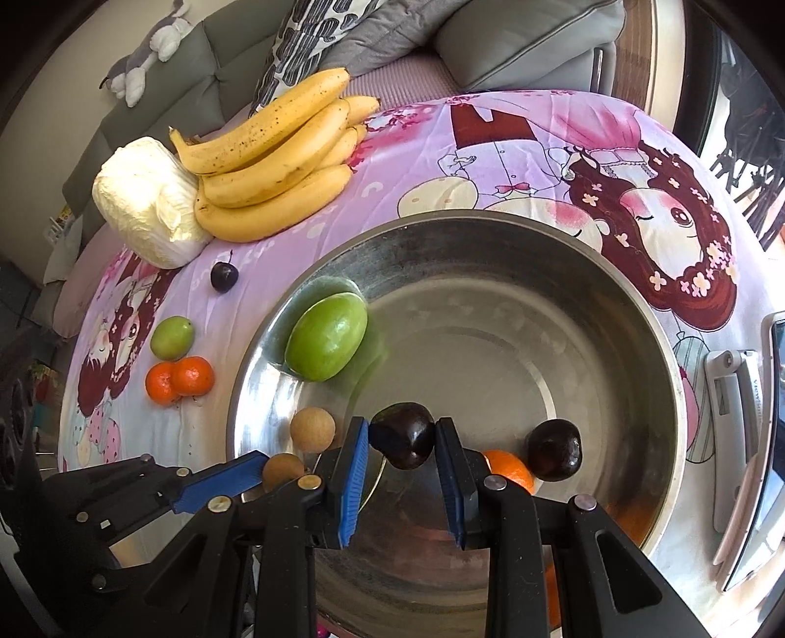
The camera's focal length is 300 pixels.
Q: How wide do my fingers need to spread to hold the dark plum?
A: About 2.7cm
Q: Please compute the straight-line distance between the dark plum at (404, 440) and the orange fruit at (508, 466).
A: About 4.4cm
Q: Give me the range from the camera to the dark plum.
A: About 11.4cm
